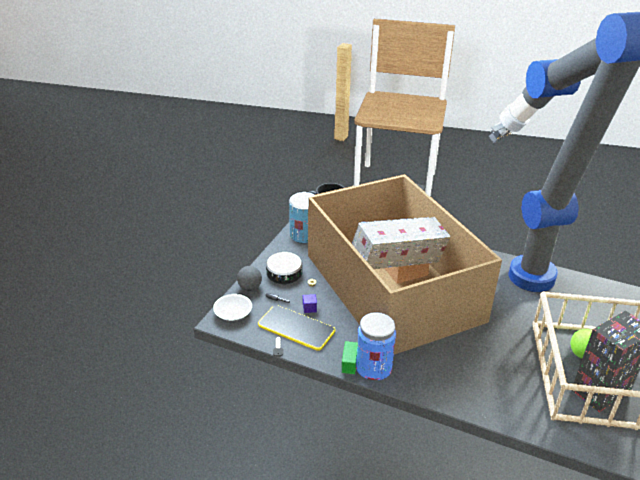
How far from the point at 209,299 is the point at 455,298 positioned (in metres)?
1.68

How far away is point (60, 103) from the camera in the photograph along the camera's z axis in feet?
14.71

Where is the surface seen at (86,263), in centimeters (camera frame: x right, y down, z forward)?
(-108.3, 10.9, 300.7)

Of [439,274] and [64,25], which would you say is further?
[64,25]

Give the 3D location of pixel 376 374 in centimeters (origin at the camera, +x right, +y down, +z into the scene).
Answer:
(10.9, 25.9, 125.0)

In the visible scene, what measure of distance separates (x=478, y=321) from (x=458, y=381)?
173 millimetres

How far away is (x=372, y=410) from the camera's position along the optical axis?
2325 mm

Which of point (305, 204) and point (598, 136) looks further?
point (305, 204)

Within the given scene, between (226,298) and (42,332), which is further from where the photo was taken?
(42,332)

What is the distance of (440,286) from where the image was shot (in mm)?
1271

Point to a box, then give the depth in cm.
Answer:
[401, 242], 137.3 cm

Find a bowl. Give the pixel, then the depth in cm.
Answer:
(232, 307), 143.0 cm

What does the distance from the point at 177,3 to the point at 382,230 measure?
3.38 metres

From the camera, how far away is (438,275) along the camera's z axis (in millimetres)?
1535

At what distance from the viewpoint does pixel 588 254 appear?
3.12 m

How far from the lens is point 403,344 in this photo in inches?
51.96

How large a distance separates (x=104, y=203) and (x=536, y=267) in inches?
100.92

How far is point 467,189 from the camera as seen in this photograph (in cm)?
360.8

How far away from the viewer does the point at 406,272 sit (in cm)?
149.9
